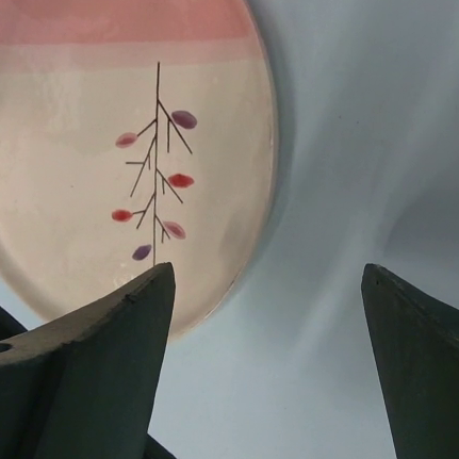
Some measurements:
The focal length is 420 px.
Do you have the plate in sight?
yes

